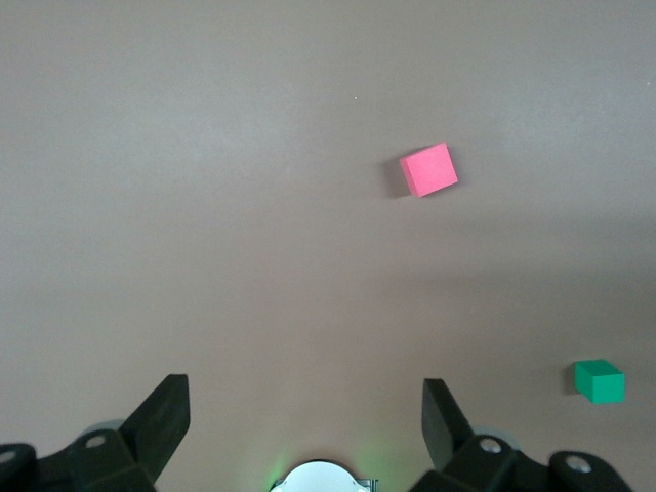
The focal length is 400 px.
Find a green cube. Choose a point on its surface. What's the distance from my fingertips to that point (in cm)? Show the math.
Where the fingertips would meet: at (306, 400), depth ≈ 16.4 cm
Green cube: at (598, 378), depth ≈ 62.6 cm
Forward = object depth - fingertip depth = 62.6 - 16.4 = 46.2 cm
Right of the fingertips ≈ 43.5 cm
Down from the fingertips ≈ 14.2 cm
Total distance = √(forward² + right² + down²) = √(46.2² + 43.5² + 14.2²) = 65.0 cm
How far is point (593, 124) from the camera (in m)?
0.60
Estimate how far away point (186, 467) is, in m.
0.74
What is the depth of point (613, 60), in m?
0.58
